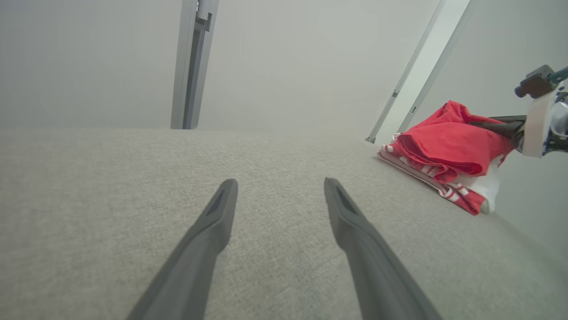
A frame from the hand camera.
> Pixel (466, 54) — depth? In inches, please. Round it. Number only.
32
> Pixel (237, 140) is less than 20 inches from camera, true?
Yes
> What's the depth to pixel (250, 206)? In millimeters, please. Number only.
161
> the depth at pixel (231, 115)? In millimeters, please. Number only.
591
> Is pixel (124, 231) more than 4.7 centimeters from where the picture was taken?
Yes
